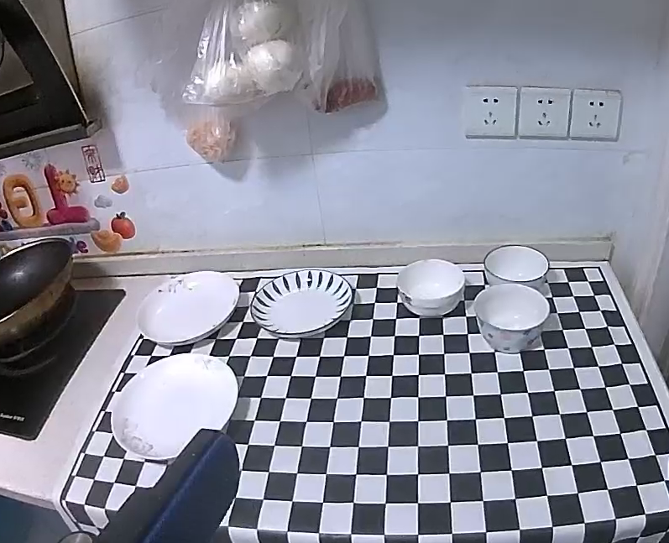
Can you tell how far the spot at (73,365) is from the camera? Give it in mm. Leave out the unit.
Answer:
877
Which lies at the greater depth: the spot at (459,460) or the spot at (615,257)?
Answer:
spot at (615,257)
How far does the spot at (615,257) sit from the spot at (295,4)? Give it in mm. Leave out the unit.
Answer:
740
